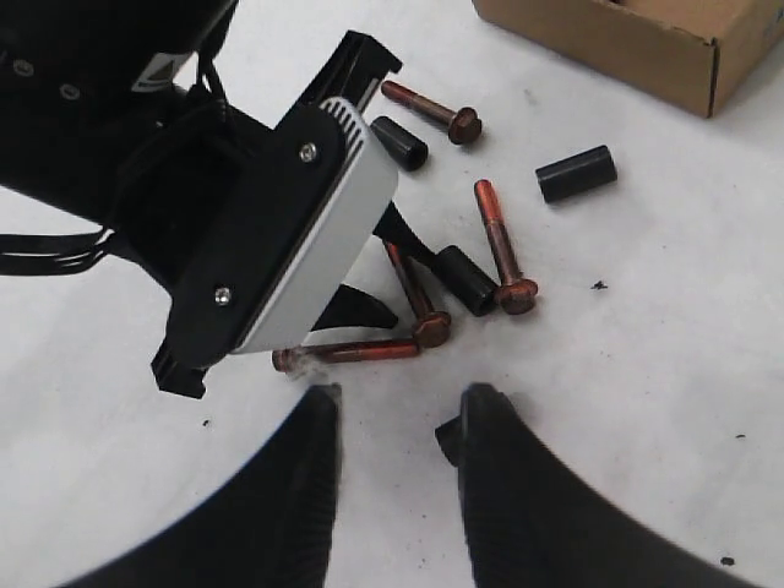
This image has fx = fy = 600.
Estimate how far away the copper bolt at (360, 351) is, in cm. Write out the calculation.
Actual span ≈ 7.5 cm
Endpoints: (273, 362), (418, 344)
Span in the image = √((418 - 273)² + (362 - 344)²) = 146 px
Depth = focal length · actual span / span in the image = 600 · 7.5 / 146 = 30.8 cm
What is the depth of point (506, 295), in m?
0.272
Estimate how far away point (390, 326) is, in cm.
29.4
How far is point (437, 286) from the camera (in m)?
0.301
